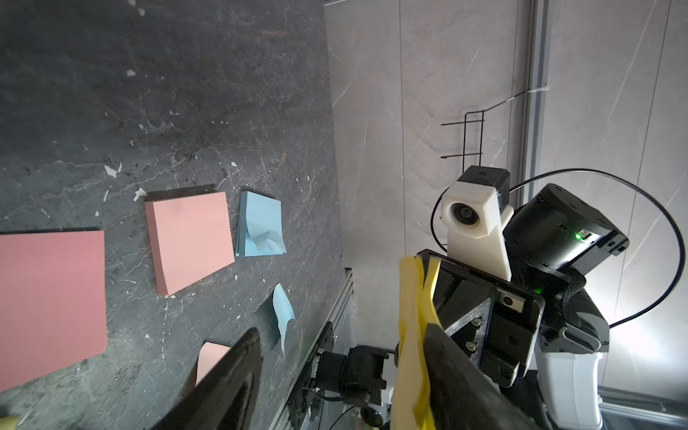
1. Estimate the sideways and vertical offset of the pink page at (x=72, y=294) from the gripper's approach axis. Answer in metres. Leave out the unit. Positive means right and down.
(-0.169, 0.027)
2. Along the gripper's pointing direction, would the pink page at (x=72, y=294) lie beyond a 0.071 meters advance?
No
